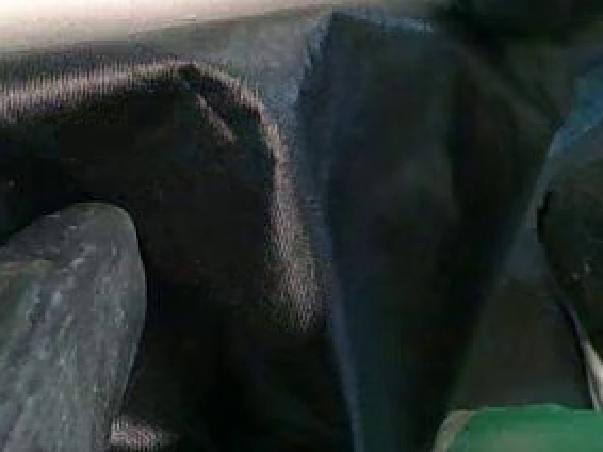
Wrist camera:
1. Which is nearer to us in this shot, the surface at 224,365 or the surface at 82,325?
the surface at 82,325
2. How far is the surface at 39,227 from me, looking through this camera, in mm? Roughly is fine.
116 mm
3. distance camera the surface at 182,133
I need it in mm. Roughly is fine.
105 mm
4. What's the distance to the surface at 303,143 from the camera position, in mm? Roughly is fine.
117 mm
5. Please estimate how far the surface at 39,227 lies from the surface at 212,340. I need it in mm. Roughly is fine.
28 mm
